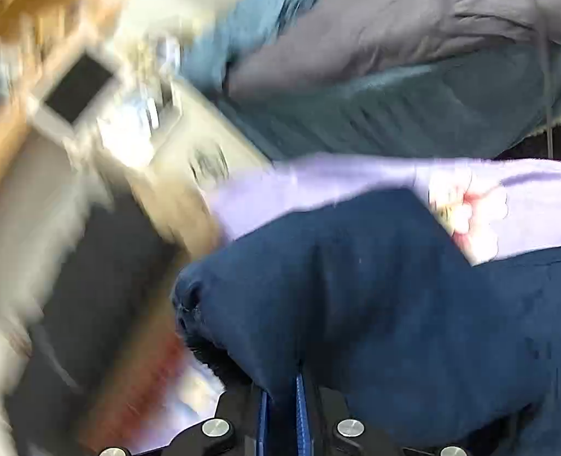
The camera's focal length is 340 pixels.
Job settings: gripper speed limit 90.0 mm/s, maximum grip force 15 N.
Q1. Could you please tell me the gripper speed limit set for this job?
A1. The gripper speed limit is 90.0 mm/s.

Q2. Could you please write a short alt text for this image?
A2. Close-up wrist-camera view of navy fabric at a robot gripper, with patterned bedding behind it.

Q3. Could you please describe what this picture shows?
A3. A gripper at the bottom edge is close to a piece of dark navy fabric, which is raised above a lilac floral sheet, with more bedding behind and a blurry, cluttered area to the left.

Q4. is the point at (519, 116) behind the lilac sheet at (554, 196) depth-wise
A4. yes

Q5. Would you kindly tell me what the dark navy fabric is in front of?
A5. The dark navy fabric is in front of a lilac sheet with a flower pattern.

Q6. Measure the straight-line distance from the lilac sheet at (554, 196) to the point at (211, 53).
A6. roughly 153.8 cm

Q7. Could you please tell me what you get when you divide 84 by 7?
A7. It is 12.

